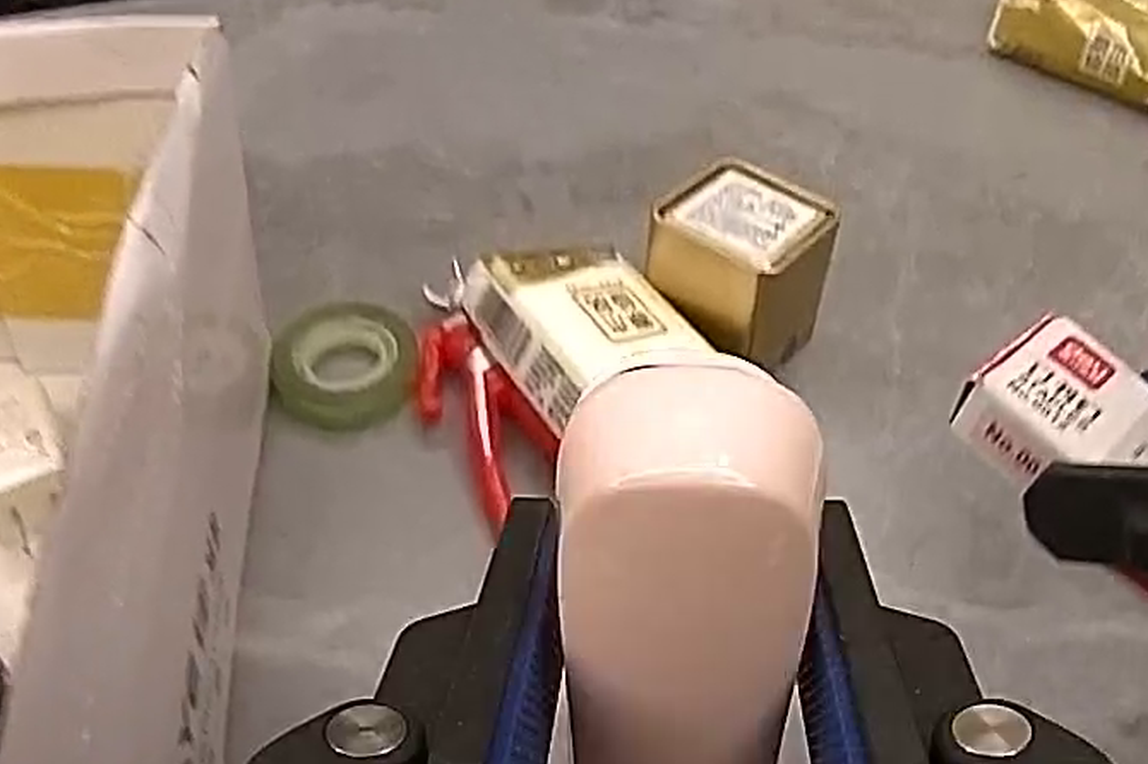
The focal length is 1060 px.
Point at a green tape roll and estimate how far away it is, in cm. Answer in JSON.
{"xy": [343, 360], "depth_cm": 31.0}
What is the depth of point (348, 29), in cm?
49.6
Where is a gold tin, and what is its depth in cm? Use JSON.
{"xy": [741, 254], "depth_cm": 30.1}
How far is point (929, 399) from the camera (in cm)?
33.0
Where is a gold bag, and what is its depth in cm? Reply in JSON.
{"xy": [1114, 14], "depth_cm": 51.6}
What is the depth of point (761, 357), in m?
0.320
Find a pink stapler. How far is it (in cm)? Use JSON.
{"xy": [686, 622], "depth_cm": 8.9}
